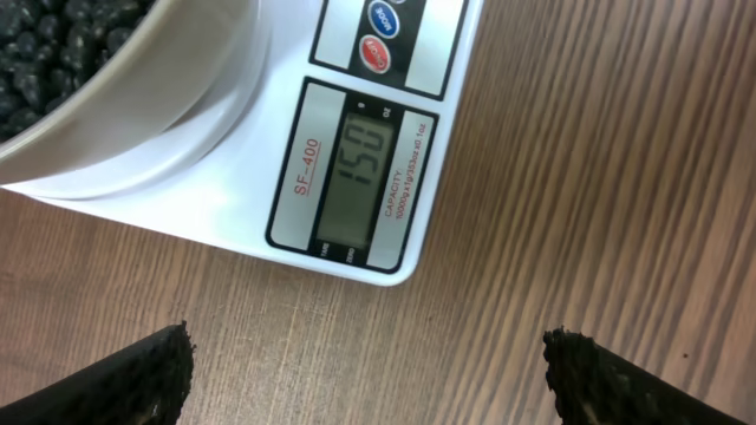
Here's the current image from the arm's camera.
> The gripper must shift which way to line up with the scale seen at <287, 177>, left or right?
left
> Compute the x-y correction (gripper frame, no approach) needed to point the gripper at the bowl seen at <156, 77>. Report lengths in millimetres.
left: 45 millimetres, then up: 63 millimetres
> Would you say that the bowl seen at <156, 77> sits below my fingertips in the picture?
no
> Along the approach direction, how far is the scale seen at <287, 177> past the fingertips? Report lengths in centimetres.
roughly 7.0 centimetres
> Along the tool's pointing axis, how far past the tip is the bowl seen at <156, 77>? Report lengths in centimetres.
roughly 1.3 centimetres
